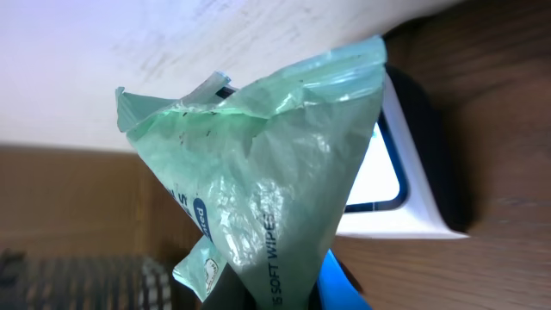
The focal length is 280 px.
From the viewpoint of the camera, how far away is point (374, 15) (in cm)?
20.7

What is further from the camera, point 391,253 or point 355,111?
point 391,253

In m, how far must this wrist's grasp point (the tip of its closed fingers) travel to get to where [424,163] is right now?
0.10

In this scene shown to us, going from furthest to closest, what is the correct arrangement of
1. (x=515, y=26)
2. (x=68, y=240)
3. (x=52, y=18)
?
(x=68, y=240) > (x=52, y=18) > (x=515, y=26)

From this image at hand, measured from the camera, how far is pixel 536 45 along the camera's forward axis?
16.2cm

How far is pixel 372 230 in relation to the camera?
0.529 ft

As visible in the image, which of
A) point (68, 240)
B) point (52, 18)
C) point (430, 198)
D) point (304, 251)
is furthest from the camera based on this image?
point (68, 240)

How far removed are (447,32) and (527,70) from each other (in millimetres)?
58

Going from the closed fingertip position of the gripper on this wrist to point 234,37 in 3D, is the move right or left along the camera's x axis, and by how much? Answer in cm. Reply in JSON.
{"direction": "left", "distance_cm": 3.2}

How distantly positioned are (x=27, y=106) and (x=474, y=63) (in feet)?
1.71

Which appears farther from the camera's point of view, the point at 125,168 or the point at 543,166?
the point at 125,168

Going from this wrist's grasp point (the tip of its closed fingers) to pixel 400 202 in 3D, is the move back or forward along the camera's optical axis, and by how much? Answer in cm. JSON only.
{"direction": "forward", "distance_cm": 5.3}

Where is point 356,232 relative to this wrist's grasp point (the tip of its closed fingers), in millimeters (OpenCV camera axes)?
(52, 14, 78)

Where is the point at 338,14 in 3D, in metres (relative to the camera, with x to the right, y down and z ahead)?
(0.048, -0.103, 0.205)

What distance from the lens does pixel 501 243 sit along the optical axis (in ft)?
0.55

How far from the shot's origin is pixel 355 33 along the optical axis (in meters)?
0.23

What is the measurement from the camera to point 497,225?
172mm

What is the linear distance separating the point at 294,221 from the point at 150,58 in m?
0.27

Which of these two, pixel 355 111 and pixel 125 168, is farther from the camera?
pixel 125 168

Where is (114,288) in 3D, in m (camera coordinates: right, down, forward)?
(-0.248, 0.210, 0.433)

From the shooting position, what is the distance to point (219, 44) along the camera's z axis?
0.802ft

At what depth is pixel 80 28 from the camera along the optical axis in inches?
8.53

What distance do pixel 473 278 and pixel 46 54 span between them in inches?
15.10

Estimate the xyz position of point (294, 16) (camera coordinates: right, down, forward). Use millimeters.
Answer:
(16, -102, 207)

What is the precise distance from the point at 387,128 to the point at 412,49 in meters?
0.11

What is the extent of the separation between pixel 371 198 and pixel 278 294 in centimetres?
11.0

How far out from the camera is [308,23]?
0.22 m
